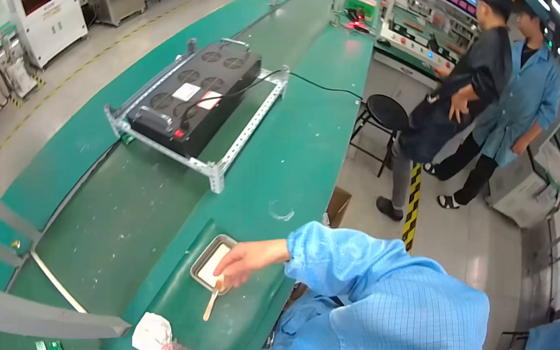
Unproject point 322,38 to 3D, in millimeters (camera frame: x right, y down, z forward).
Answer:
(295, -873, 1444)

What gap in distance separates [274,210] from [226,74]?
462 millimetres

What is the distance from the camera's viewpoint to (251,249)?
411mm

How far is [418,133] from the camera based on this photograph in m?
1.163

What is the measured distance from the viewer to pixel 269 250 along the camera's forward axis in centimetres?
40.4

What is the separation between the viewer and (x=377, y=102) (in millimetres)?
1530

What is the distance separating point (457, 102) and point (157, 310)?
1.325m

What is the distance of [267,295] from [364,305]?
44.7 centimetres

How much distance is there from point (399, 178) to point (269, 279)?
1074 millimetres

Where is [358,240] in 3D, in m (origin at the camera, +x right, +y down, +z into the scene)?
(0.131, 0.107, 0.392)

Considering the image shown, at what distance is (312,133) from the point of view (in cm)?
90.5

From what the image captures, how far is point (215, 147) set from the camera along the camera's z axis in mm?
823

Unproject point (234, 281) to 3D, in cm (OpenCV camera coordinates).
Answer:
(-8.2, 20.8, 45.4)

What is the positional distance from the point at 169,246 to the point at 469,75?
1.208 metres

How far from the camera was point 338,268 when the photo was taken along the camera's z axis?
37.1 centimetres

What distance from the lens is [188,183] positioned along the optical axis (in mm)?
732

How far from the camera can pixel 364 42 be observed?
1449mm
